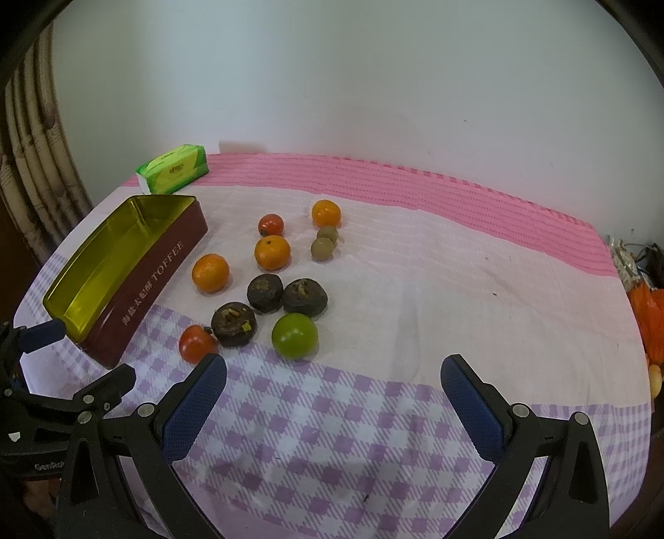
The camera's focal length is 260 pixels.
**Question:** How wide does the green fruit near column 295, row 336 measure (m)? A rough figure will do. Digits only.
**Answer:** 0.04

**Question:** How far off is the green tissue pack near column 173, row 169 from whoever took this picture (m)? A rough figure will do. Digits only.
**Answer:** 0.37

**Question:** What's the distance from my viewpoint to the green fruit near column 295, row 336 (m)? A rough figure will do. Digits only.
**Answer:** 0.18

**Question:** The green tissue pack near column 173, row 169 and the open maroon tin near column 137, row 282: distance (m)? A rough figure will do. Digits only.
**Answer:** 0.28

